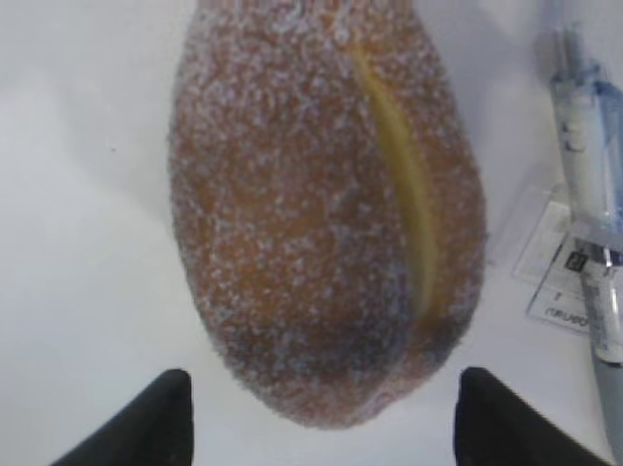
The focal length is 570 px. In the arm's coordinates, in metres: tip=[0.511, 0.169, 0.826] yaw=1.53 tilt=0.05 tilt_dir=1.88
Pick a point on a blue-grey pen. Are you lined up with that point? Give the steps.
Blue-grey pen: at (605, 232)
Spot straight below the gripper: (325, 409)
Error right in the image ≈ 0.078 m
Error up in the image ≈ 0.024 m
Image right, in the arm's axes = (cos(yaw), sin(yaw)) = (cos(1.53), sin(1.53)) = (0.041, 0.999)
Image up, in the arm's axes = (-sin(yaw), cos(yaw)) = (-0.999, 0.041)
Move = error right * image right + error up * image up = 0.078 * (0.041, 0.999) + 0.024 * (-0.999, 0.041) = (-0.021, 0.079) m
New position = tip + move = (0.511, 0.169) + (-0.021, 0.079) = (0.490, 0.248) m
Distance to move = sqrt((-0.021)^2 + 0.079^2) = 0.082 m
Lined up (within 0.02 m)? 0.082 >= 0.02, so no
